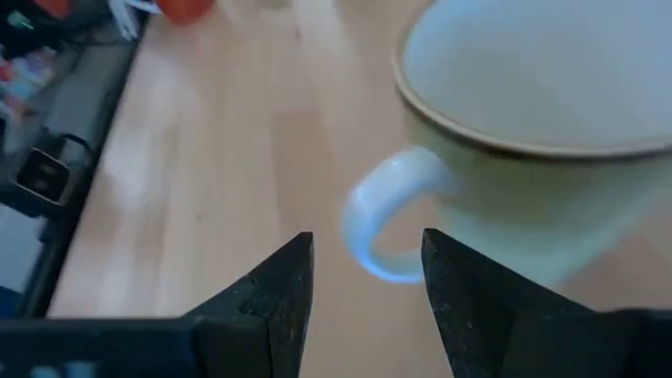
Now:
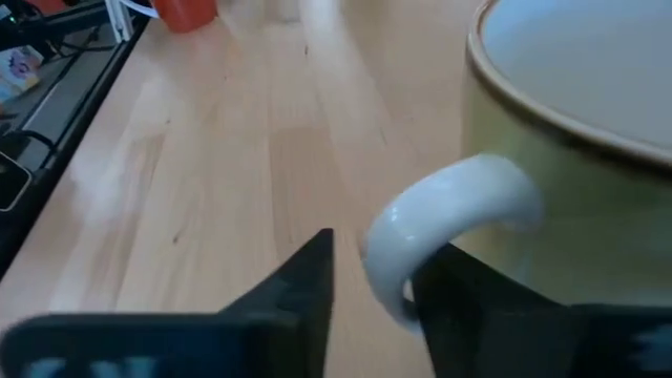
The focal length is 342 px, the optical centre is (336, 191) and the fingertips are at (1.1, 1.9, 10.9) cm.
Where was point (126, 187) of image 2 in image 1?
[153, 177]
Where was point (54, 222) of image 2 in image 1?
[97, 213]
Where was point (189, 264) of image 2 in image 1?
[212, 239]
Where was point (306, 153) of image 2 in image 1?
[302, 135]
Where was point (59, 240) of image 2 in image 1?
[105, 227]
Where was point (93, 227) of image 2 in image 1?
[131, 214]
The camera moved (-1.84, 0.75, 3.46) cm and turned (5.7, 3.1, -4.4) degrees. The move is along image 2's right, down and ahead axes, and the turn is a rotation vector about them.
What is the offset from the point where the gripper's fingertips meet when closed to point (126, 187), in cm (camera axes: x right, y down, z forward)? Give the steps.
In image 1: (153, 177)
Lens distortion: small
With the camera's turn undone = (153, 177) rotated by (-5.7, -3.1, 4.4) degrees = (129, 196)
Parallax in y = 196 - 187 = 9 px, too small to triangulate
Estimated depth ~ 26.7 cm
Right of the camera = (x - centre x) * depth / focal length = (126 - 336) * 26.7 / 342 = -16.4 cm
Down from the camera = (y - centre y) * depth / focal length = (187 - 191) * 26.7 / 342 = -0.3 cm
From the fingertips = (right, down, depth) - fingertips = (-16.4, -0.3, 26.7) - (1.1, 1.9, 10.9) = (-17.5, -2.2, 15.8) cm
Between the fingers? no
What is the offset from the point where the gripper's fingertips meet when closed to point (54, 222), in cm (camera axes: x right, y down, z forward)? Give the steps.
In image 1: (97, 213)
Lens distortion: small, but the shift is too small to rely on once the turn is undone
Estimated depth ~ 25.5 cm
Right of the camera ~ -21.3 cm
Down from the camera ~ 2.3 cm
From the fingertips = (right, down, depth) - fingertips = (-21.3, 2.3, 25.5) - (1.1, 1.9, 10.9) = (-22.4, 0.4, 14.6) cm
Between the fingers? no
